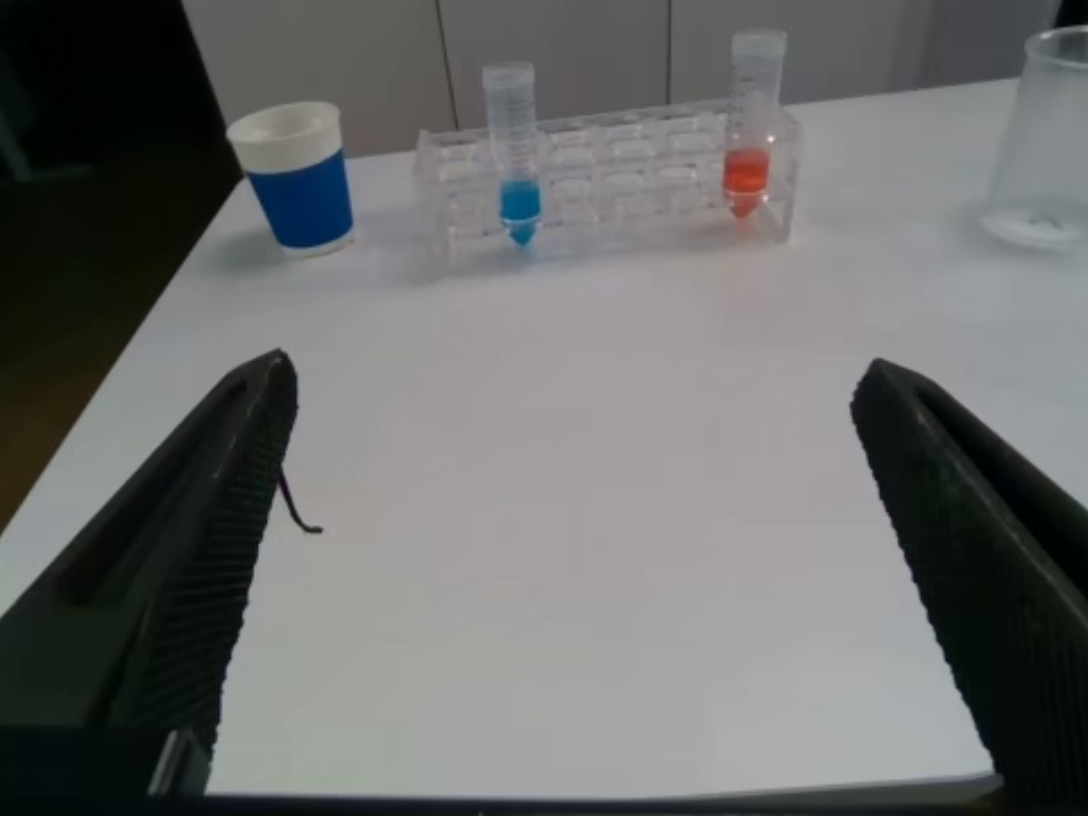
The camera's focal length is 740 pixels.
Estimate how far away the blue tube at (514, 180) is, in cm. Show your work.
Actual size: about 11.1 cm
Opposite edges: (507, 62), (518, 245)
Size in pixels = sqrt((518 - 507)^2 + (245 - 62)^2) = 183 px
Distance = focal length * actual size / size in pixels = 740 * 11.1 / 183 = 44.9 cm
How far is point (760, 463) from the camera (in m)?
0.333
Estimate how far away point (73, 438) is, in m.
0.406
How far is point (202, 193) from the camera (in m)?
2.687
